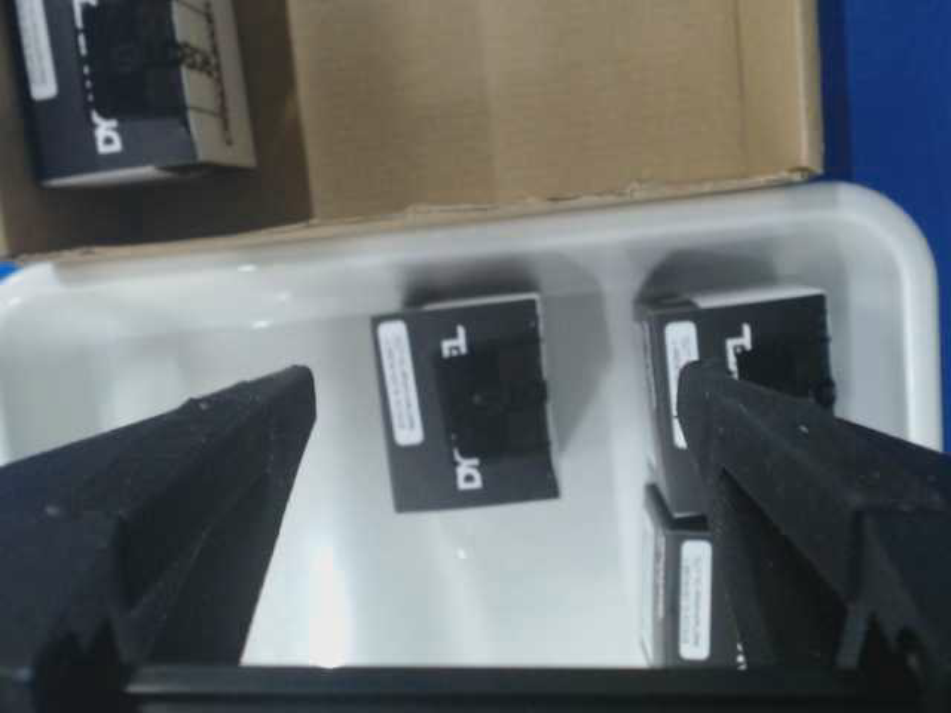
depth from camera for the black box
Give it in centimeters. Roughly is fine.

26 centimetres

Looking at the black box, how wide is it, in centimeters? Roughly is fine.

5 centimetres

